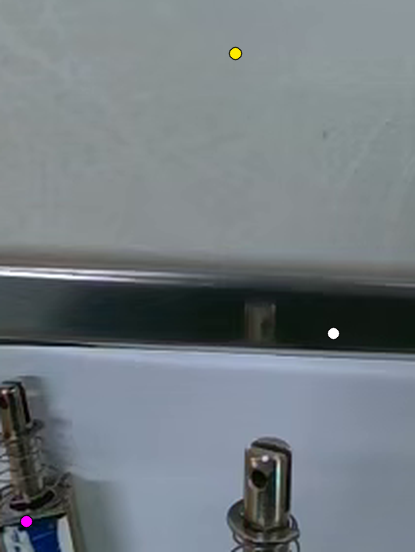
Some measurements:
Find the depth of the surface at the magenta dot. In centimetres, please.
About 14.6 centimeters.

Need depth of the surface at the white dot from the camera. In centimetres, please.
About 14.6 centimeters.

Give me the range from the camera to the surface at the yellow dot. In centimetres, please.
About 13.9 centimeters.

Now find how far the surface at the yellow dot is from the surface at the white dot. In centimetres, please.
About 5.5 centimeters.

